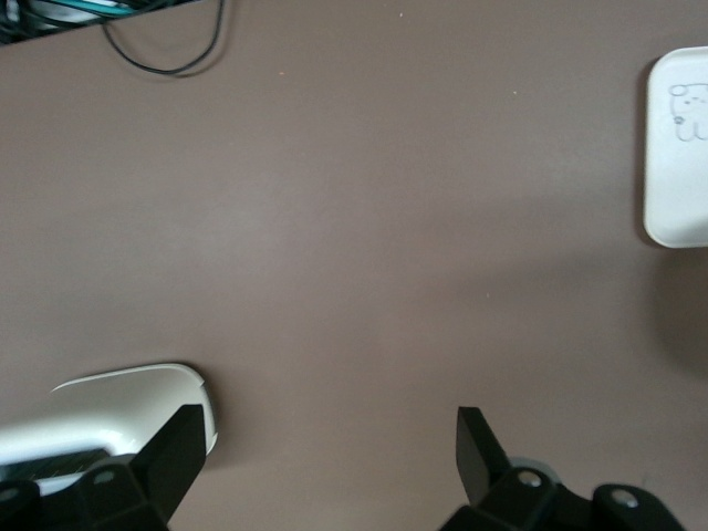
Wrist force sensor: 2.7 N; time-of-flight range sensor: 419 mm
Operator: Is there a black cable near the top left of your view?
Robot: Yes, there is
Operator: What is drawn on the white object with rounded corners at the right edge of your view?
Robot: A cartoon animal outline
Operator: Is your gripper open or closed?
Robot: Open
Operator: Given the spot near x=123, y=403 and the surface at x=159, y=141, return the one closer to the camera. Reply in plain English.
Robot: Pretty sure it's the spot near x=123, y=403.
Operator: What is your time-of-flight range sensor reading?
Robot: My time-of-flight range sensor reads 419 mm.
